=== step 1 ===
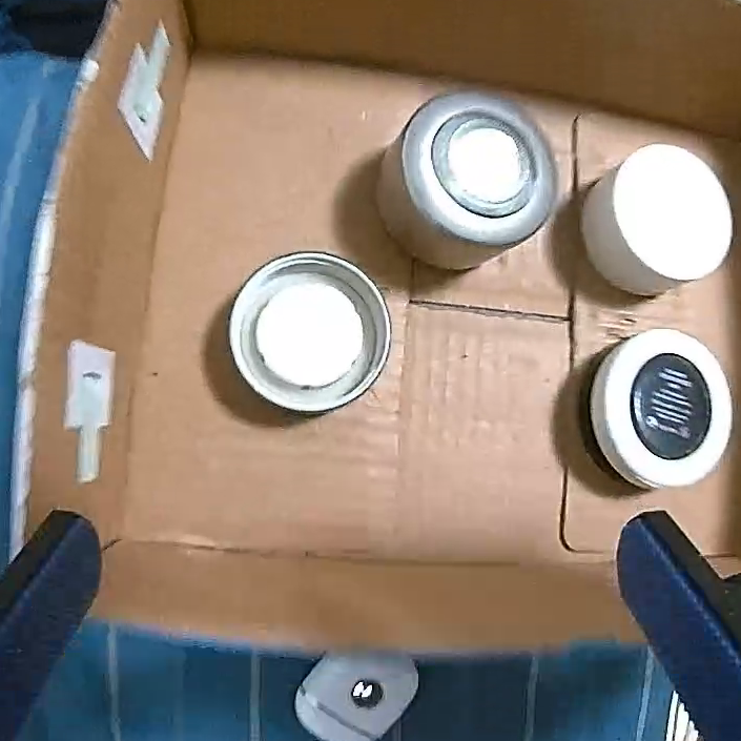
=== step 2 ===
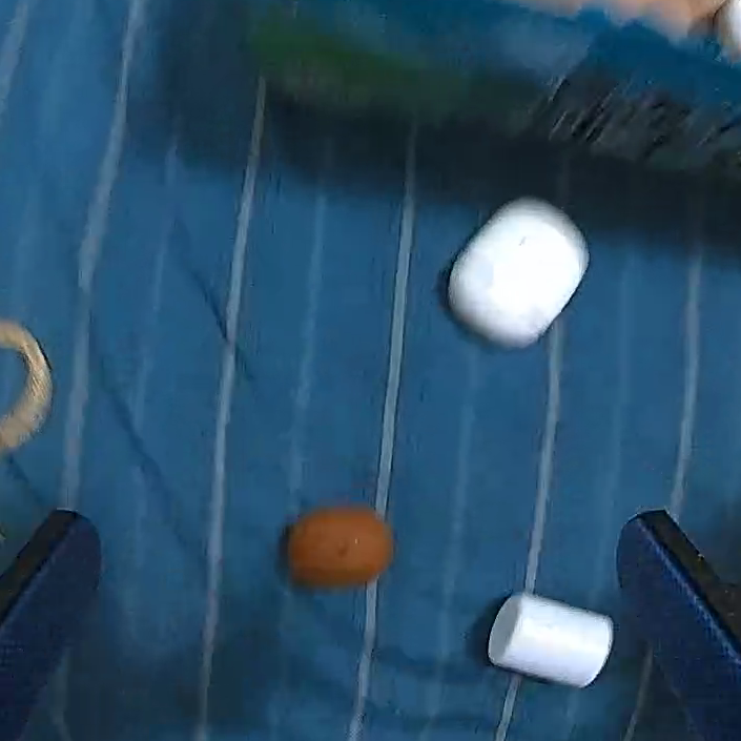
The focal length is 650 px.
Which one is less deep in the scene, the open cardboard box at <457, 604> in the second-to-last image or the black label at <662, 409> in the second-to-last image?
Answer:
the open cardboard box
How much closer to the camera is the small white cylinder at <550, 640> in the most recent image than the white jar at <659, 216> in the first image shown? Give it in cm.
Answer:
3.8 centimeters
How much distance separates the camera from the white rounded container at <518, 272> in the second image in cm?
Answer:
approx. 25.4 centimeters
